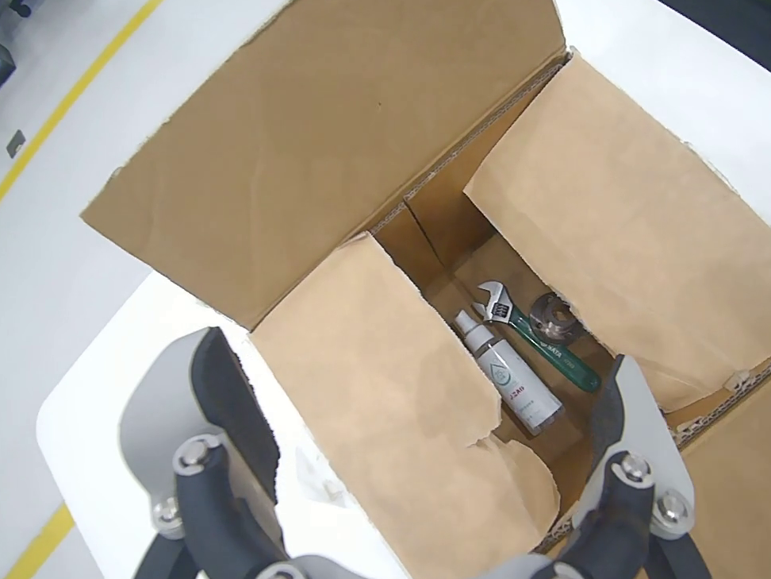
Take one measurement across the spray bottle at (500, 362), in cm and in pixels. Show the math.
True size ≈ 13.8 cm
Edges: (459, 312), (550, 422)
Size in pixels = √((550 − 459)² + (422 − 312)²) = 143 px
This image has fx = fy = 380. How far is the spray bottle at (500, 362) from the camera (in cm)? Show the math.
Depth = focal length × true size / size in pixels = 380 × 13.8 / 143 = 36.7 cm
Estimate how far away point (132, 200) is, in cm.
21.6
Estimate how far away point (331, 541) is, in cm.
41.4
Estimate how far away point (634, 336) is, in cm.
25.1
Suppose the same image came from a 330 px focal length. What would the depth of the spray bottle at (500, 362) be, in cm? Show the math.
Depth = focal length × true size / size in pixels = 330 × 13.8 / 143 = 31.8 cm
